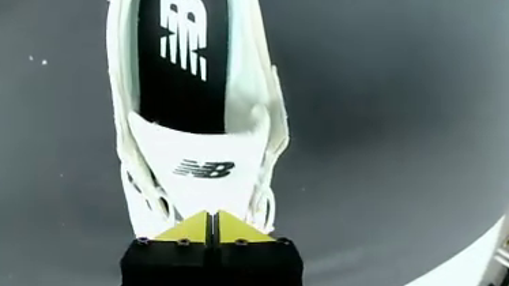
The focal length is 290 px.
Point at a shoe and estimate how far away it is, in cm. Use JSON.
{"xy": [199, 106], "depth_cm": 19.1}
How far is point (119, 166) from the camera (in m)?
0.228
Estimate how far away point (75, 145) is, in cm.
22.3
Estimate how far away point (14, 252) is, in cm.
23.4
